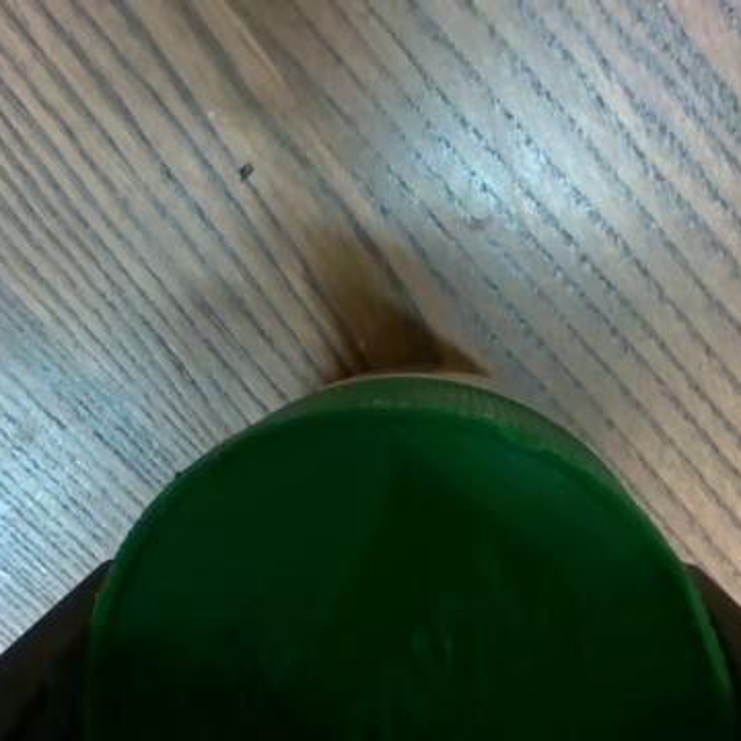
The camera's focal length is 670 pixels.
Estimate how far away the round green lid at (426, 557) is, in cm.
7.0
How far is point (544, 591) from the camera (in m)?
0.069
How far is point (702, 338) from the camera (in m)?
0.154
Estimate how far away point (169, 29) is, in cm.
12.8
